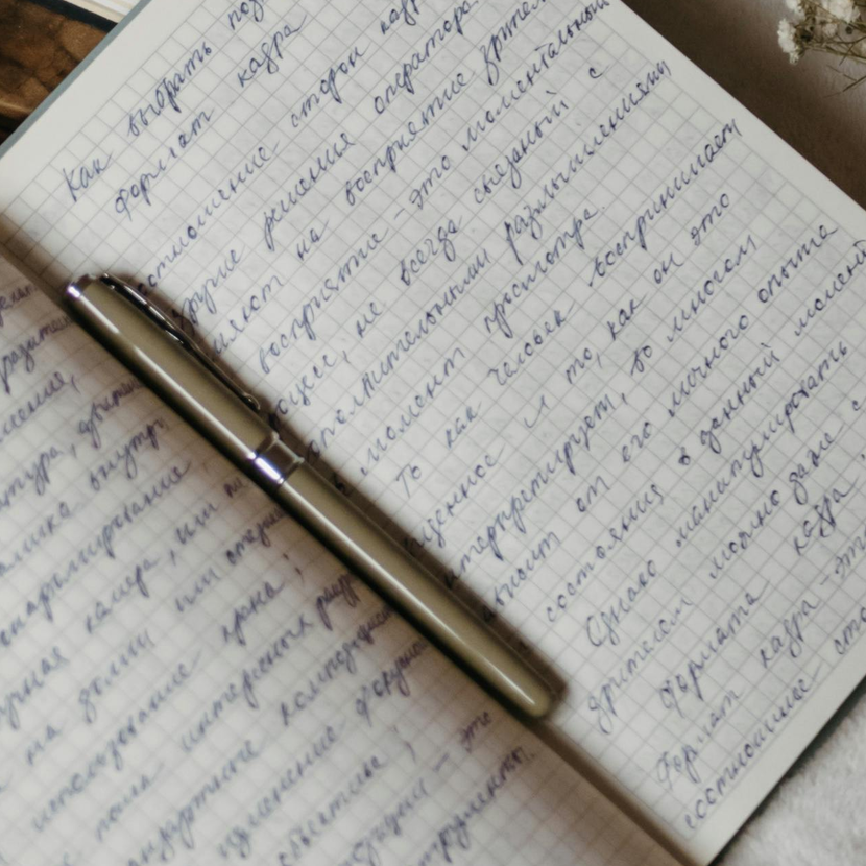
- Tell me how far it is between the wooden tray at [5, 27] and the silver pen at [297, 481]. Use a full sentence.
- As the crow flies, the wooden tray at [5, 27] to the silver pen at [297, 481] is 142 millimetres.
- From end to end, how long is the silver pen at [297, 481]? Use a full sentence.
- The real-world length of the silver pen at [297, 481] comes to approximately 135 millimetres.
